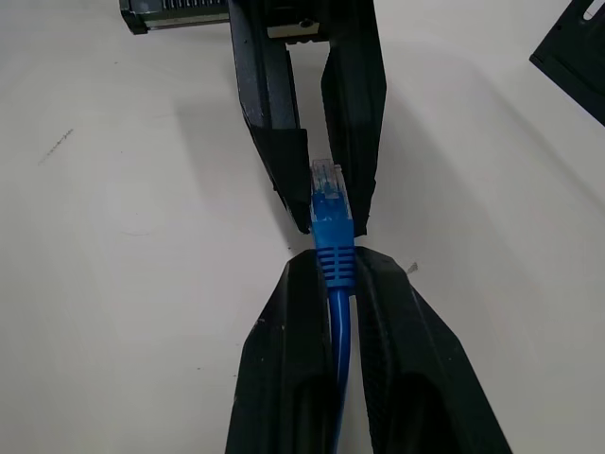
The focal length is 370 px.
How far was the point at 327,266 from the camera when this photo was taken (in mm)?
93

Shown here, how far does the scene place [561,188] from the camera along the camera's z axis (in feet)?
0.59

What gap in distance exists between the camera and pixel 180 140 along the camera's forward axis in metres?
0.16

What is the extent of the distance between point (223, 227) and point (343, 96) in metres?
0.07

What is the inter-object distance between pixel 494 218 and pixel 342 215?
0.10 metres

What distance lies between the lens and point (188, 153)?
0.16 meters

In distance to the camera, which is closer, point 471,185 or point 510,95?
point 471,185

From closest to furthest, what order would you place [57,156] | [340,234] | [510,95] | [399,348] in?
[399,348] → [340,234] → [57,156] → [510,95]

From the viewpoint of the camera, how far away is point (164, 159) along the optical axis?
0.513 feet

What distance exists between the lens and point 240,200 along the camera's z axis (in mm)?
151

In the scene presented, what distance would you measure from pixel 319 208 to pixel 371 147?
23 millimetres

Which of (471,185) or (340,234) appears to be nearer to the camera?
(340,234)

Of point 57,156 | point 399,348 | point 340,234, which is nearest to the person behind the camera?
point 399,348

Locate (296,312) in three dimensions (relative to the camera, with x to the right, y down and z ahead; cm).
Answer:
(0.0, 1.6, 7.0)

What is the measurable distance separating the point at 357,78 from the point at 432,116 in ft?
0.33

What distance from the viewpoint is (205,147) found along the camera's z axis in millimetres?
161

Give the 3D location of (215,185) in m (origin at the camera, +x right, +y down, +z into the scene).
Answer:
(-0.034, -0.017, 0.153)

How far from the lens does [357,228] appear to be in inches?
4.32

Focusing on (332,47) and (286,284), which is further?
(332,47)

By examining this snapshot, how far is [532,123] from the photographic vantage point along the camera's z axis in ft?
0.66

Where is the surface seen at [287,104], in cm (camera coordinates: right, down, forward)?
(-0.3, -3.4, 10.2)

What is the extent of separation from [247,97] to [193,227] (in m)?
0.06
